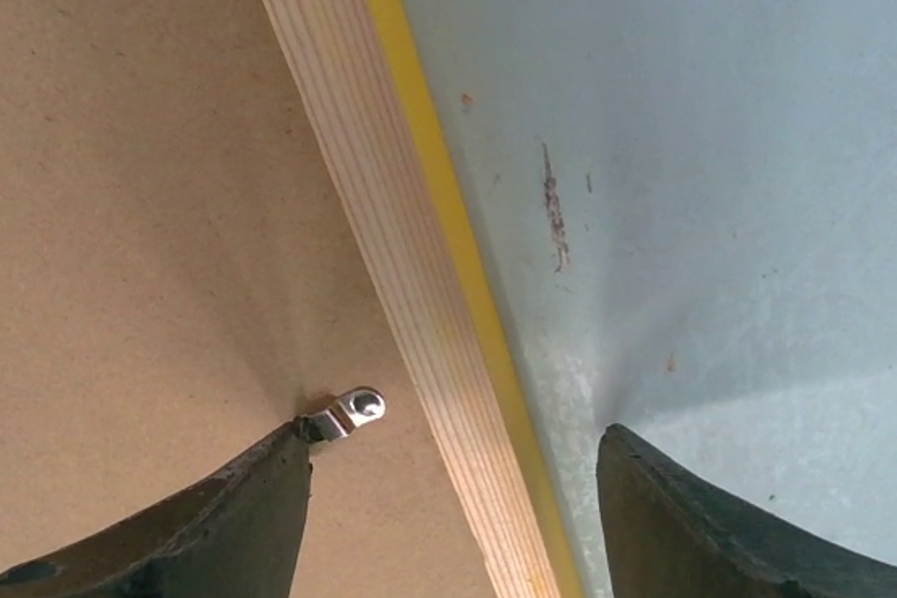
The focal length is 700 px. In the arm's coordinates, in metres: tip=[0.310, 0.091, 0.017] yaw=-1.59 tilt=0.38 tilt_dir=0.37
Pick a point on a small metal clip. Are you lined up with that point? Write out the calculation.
Small metal clip: at (355, 409)
Spot straight below the gripper: (451, 439)
Offset right in the image: about -0.023 m
Offset up in the image: about 0.002 m
Image right, in the arm's axes = (cos(yaw), sin(yaw)) = (cos(-1.59), sin(-1.59)) = (-0.019, -1.000)
Image up, in the arm's axes = (-sin(yaw), cos(yaw)) = (1.000, -0.019)
Move = offset right * image right + offset up * image up = -0.023 * (-0.019, -1.000) + 0.002 * (1.000, -0.019) = (0.002, 0.023) m
New position = tip + move = (0.310, 0.091) + (0.002, 0.023) = (0.312, 0.114) m
Distance to move = sqrt(0.002^2 + 0.023^2) = 0.023 m
Lined up (within 0.02 m)? 0.023 >= 0.02, so no
